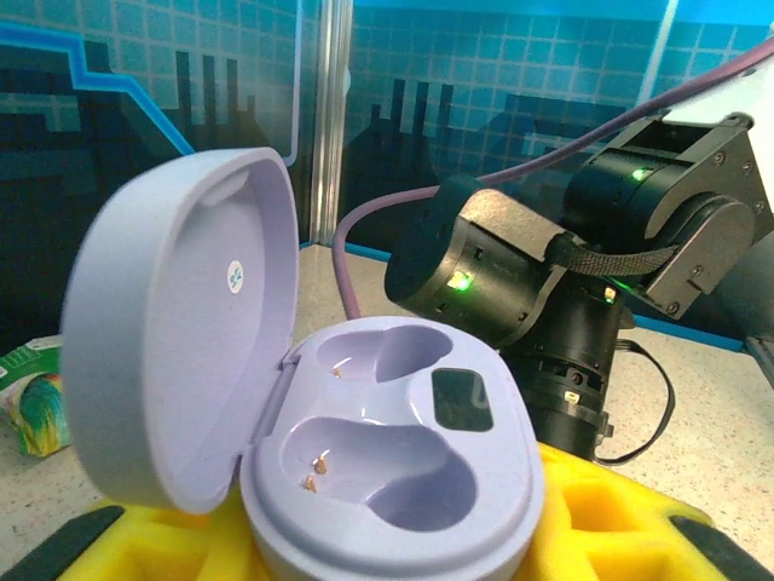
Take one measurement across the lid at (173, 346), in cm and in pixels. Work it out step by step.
Actual size ≈ 4.1 cm
Opposite edges: (150, 503), (203, 153)
Size in the image = √((203 − 150)² + (503 − 153)²) = 354 px
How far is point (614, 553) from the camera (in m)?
0.054
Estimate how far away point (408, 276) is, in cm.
21.8
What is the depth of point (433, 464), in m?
0.061
